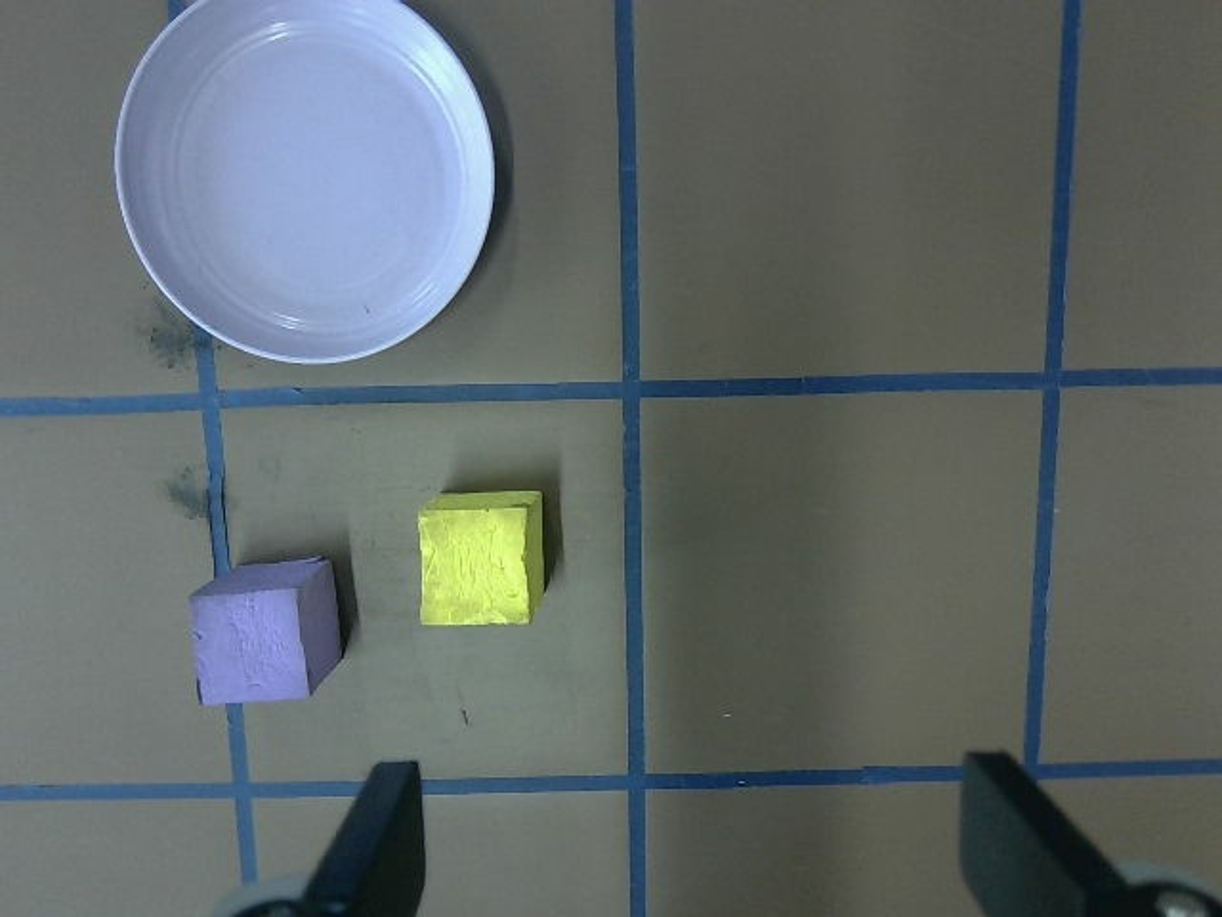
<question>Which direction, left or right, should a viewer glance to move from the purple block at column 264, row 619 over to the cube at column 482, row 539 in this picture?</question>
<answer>Right.</answer>
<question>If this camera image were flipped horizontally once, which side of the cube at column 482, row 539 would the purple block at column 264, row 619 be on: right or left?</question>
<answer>Right.</answer>
